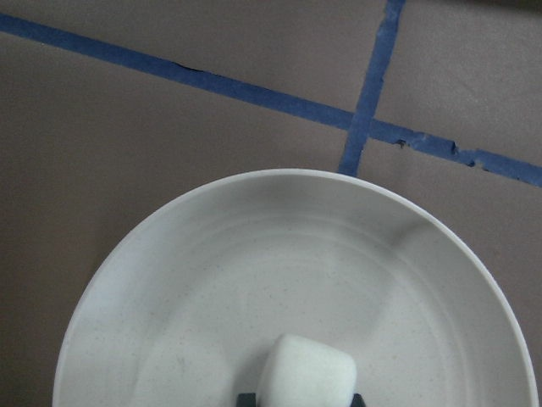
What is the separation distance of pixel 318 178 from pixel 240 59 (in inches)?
3.26

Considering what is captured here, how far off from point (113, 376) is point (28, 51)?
6.96 inches

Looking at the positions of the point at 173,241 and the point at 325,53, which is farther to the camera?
the point at 325,53

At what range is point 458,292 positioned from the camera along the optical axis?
0.568ft

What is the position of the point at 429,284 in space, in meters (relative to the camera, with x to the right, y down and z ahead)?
(0.072, 0.036, 0.179)

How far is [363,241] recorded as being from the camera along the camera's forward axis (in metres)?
0.184

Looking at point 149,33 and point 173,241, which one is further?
point 149,33

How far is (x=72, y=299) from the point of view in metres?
0.198

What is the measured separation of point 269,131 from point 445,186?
92 mm

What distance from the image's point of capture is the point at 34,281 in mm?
200

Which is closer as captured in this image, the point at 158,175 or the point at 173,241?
the point at 173,241

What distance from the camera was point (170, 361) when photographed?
0.187 meters

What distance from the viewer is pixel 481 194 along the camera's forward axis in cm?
19.3

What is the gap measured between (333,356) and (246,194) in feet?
0.251

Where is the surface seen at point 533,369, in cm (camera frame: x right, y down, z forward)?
(12.2, 7.6, 18.2)

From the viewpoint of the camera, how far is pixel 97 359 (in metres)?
0.178

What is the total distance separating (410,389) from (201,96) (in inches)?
6.88

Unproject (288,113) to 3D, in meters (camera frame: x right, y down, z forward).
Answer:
(0.009, -0.048, 0.203)

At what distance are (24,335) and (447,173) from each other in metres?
0.227

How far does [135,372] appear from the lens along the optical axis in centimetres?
18.6

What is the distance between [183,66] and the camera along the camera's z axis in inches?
8.21
